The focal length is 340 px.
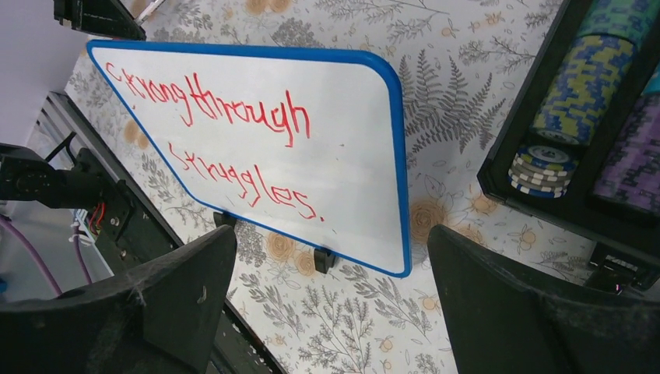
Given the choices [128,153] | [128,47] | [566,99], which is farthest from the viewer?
[128,153]

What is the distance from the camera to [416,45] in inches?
13.55

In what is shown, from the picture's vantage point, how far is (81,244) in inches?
23.63

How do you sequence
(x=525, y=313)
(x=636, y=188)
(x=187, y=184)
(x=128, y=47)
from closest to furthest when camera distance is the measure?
1. (x=525, y=313)
2. (x=636, y=188)
3. (x=128, y=47)
4. (x=187, y=184)

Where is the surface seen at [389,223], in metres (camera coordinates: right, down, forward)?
(0.042, 0.024, 0.254)

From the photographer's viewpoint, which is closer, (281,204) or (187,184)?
(281,204)

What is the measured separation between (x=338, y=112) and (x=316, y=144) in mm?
38

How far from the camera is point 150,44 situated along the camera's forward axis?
0.250 metres

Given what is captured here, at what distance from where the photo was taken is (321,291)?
37.0 cm

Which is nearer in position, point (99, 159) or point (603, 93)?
point (603, 93)

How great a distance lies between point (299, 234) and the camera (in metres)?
0.351

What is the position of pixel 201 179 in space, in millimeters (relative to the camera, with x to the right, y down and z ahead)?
(-148, -13, 378)

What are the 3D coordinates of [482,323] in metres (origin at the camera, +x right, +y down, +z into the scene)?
(0.043, 0.038, 0.096)

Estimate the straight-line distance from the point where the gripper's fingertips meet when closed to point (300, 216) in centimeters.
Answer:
17.5

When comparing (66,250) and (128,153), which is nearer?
(128,153)

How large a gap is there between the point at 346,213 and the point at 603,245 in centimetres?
17.8

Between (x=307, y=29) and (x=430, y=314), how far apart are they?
1.144ft

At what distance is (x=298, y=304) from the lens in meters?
0.383

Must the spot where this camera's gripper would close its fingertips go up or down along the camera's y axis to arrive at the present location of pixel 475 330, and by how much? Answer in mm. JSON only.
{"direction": "down", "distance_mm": 24}

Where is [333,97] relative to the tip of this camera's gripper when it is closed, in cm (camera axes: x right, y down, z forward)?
(0.1, -7.2, 4.4)

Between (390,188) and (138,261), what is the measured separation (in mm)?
461

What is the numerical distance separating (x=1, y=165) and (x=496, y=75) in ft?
1.969

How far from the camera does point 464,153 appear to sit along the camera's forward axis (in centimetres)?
31.4

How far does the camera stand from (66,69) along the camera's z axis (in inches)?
27.75

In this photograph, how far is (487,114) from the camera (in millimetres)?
307

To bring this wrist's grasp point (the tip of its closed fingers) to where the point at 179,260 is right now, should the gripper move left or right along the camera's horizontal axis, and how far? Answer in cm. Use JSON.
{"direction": "left", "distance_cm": 4.5}

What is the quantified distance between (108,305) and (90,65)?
2.493 feet
